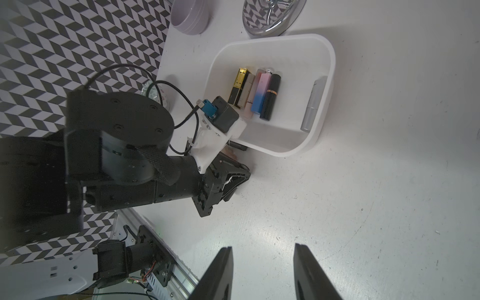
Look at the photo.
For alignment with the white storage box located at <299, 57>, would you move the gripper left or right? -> Right, judging by the image.
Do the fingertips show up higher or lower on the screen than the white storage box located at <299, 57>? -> The fingertips are lower in the picture.
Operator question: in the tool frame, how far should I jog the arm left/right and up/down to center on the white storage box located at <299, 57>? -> Move 0.073 m to the right and 0.102 m up.
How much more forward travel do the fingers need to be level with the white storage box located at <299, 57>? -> About 0.255 m along the axis.
